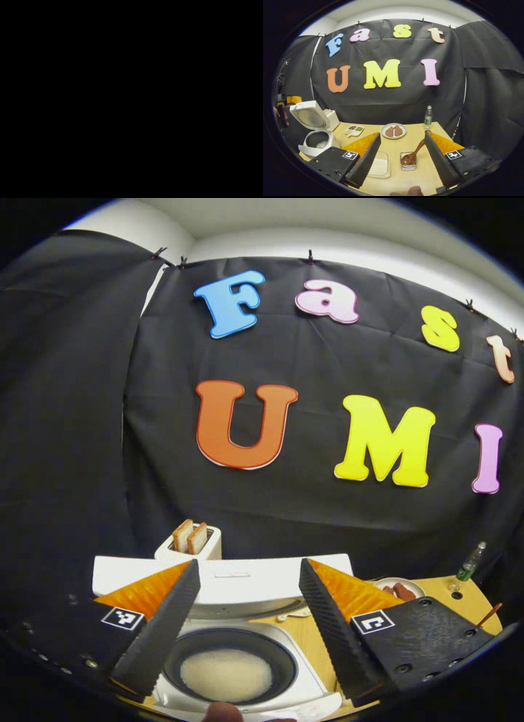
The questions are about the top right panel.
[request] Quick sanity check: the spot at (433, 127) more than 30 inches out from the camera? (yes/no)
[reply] No.
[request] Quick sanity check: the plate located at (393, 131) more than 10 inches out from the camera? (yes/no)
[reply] Yes.
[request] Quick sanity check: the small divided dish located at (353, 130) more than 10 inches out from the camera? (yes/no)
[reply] Yes.
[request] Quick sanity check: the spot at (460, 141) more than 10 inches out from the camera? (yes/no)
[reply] Yes.
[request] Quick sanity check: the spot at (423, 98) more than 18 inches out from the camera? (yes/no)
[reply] Yes.
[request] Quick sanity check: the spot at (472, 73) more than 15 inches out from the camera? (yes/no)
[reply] Yes.
